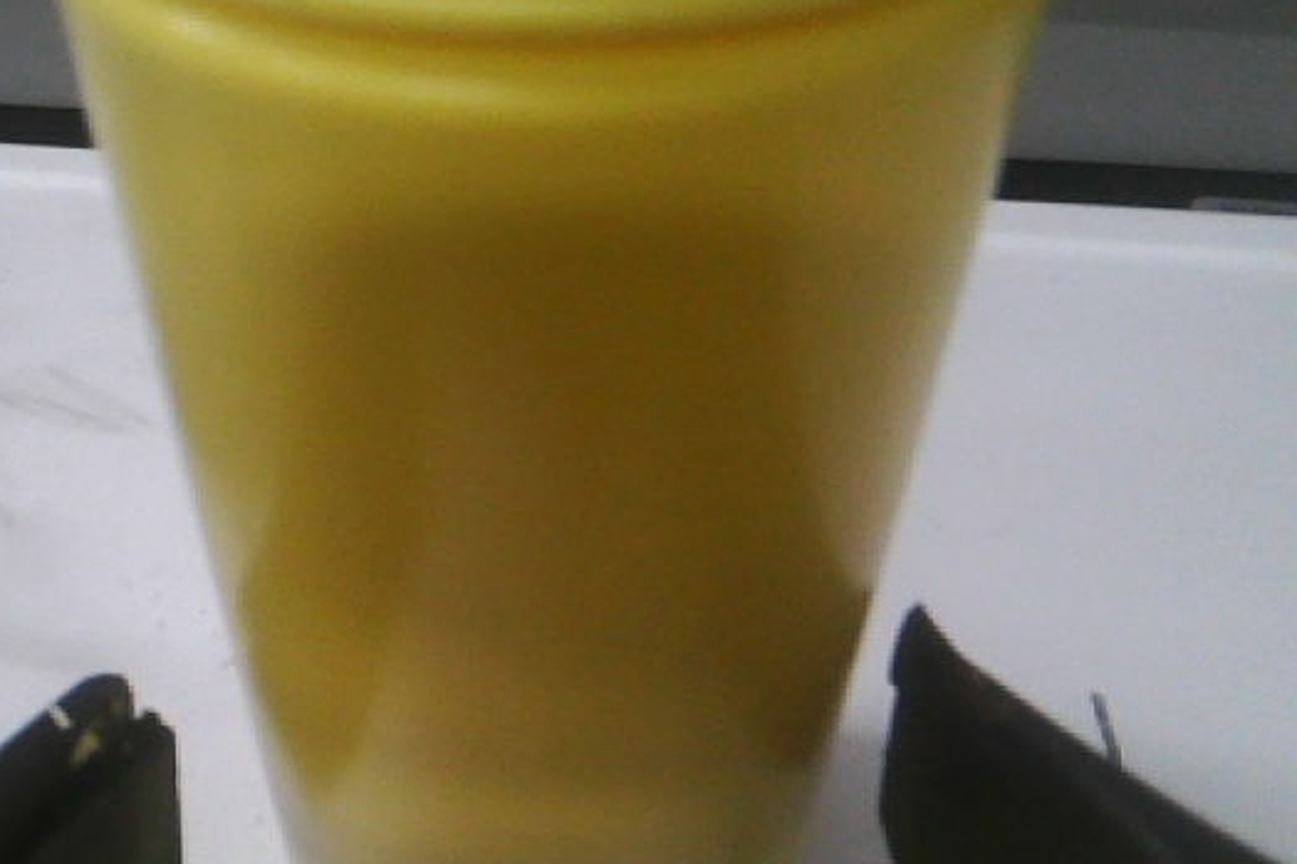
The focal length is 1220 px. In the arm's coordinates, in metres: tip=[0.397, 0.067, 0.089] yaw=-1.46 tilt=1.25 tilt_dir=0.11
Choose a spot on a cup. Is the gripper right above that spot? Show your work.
Cup: pixel (550, 186)
Going straight down, the gripper lands at: (528, 753)
Error right in the image ~ 0.002 m
Error up in the image ~ -0.006 m, after correcting for the viewing angle (in raw pixels, the point is above the landing spot)
Image right, in the arm's axes = (cos(yaw), sin(yaw)) = (cos(-1.46), sin(-1.46)) = (0.111, -0.994)
Image up, in the arm's axes = (-sin(yaw), cos(yaw)) = (0.994, 0.111)
Move = error right * image right + error up * image up = 0.002 * (0.111, -0.994) + (-0.006) * (0.994, 0.111) = (-0.006, -0.003) m
Target = tip + move = (0.397, 0.067) + (-0.006, -0.003) = (0.391, 0.064) m
Length of the move = sqrt((-0.006)**2 + (-0.003)**2) = 0.007 m
Lined up (within 0.02 m)? 0.007 < 0.02, so yes
